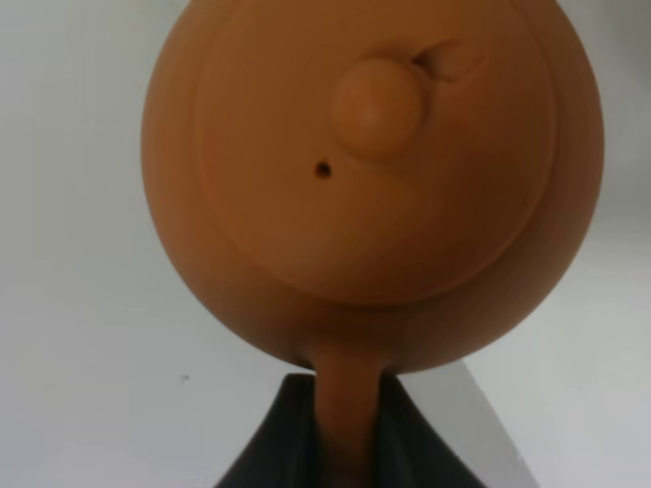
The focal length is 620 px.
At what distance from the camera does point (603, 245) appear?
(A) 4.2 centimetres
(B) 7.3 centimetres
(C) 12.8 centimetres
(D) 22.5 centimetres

D

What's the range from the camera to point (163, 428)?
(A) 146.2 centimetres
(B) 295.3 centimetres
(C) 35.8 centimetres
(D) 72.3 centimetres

C

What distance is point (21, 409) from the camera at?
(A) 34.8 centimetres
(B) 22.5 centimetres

A

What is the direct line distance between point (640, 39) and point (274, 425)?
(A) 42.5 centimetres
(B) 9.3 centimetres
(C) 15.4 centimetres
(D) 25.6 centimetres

C

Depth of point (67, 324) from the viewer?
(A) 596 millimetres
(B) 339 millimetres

B

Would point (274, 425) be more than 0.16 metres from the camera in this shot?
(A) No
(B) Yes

A

